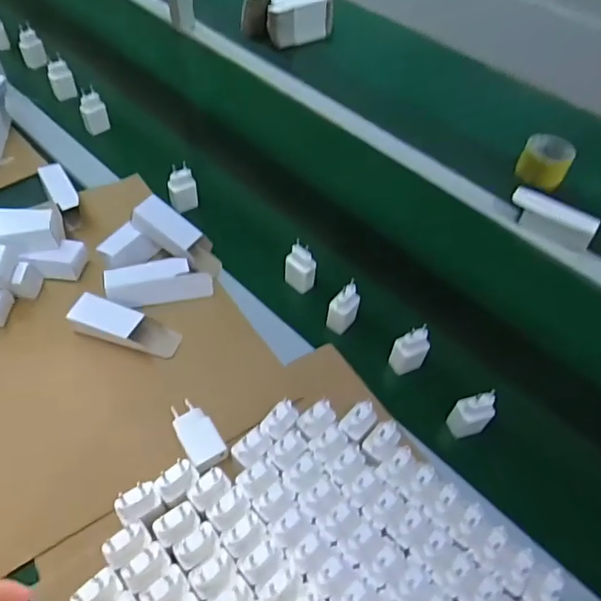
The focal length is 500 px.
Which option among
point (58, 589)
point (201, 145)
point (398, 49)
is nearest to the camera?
point (58, 589)

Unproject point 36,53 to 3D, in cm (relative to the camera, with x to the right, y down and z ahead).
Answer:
(-53.6, -50.1, 102.1)

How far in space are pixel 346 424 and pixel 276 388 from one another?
113mm

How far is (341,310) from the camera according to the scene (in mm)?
659

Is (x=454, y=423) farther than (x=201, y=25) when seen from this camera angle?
No

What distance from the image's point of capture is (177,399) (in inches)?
23.21

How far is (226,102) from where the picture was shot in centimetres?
123.9

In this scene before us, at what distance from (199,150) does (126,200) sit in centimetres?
58.5

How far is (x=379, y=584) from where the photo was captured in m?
0.448

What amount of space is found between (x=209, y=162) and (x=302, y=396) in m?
0.888

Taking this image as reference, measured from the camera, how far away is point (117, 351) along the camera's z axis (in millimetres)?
616

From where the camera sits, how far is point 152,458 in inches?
21.43

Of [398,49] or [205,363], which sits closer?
[205,363]

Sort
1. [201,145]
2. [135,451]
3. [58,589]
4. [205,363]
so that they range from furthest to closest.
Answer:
1. [201,145]
2. [205,363]
3. [135,451]
4. [58,589]

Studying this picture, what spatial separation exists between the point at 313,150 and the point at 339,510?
2.735 feet

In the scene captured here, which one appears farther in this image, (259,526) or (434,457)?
(434,457)

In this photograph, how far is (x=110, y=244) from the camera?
67.5 cm

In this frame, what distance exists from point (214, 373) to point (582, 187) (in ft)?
3.302

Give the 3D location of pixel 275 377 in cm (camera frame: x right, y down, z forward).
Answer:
(-3.0, 9.4, 61.4)

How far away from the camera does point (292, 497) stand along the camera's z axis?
49.1 cm

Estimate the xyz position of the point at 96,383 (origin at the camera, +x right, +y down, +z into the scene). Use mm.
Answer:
(-243, 98, 598)

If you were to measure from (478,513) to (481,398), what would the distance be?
13.1 centimetres

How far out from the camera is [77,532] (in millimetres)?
502
